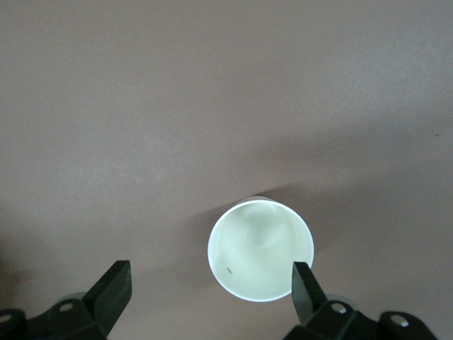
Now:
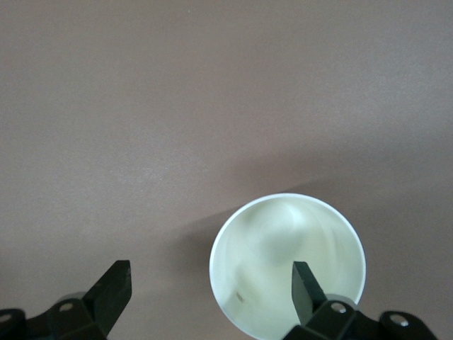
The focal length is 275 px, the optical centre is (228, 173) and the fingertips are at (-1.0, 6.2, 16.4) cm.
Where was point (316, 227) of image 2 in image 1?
[288, 220]
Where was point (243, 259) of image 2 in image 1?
[233, 243]
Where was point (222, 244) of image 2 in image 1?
[217, 232]
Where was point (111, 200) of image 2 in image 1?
[130, 197]
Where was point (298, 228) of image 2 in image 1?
[275, 220]
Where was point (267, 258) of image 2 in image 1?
[251, 242]
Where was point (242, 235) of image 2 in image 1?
[233, 226]
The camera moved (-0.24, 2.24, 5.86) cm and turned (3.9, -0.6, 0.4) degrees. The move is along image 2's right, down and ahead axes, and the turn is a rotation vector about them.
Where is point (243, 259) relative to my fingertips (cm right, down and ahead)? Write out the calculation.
In image 1: (233, 243)
Lens distortion: small
Without the rotation = (233, 243) rotated by (-3.9, 0.6, -0.4) degrees = (237, 263)
Shift in x = 237 - 243 = -6 px, too small to triangulate
Estimated depth ~ 20.2 cm
Right of the camera = (x - centre x) * depth / focal length = (243 - 228) * 20.2 / 275 = 1.1 cm
Down from the camera = (y - centre y) * depth / focal length = (259 - 173) * 20.2 / 275 = 6.3 cm
Offset = (right, down, depth) - fingertips = (1.1, 6.3, 20.2) - (-1.0, 6.2, 16.4) = (2.1, 0.1, 3.8) cm
Would closing now pinch that exact spot? no
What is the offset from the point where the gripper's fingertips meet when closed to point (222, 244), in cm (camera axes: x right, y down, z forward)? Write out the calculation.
In image 1: (217, 232)
Lens distortion: small
Without the rotation = (217, 232) rotated by (-3.9, 0.6, -0.4) degrees = (220, 252)
Shift in y = 252 - 244 = 8 px, too small to triangulate
Estimated depth ~ 17.1 cm
Right of the camera = (x - centre x) * depth / focal length = (222 - 228) * 17.1 / 275 = -0.4 cm
Down from the camera = (y - centre y) * depth / focal length = (244 - 173) * 17.1 / 275 = 4.4 cm
Offset = (right, down, depth) - fingertips = (-0.4, 4.4, 17.1) - (-1.0, 6.2, 16.4) = (0.6, -1.8, 0.7) cm
Would closing now pinch that exact spot? maybe
